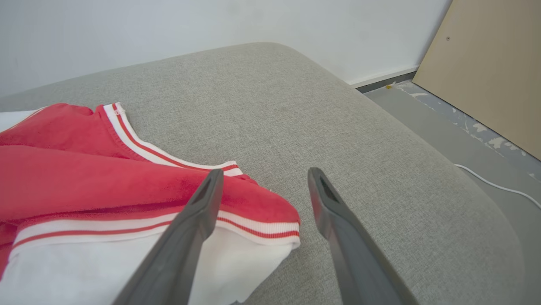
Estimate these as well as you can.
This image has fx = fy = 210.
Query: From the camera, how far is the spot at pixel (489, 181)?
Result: Close to 0.592 meters.
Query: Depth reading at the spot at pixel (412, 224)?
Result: It's about 0.162 meters away.
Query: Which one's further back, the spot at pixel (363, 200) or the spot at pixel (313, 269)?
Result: The spot at pixel (363, 200) is farther.
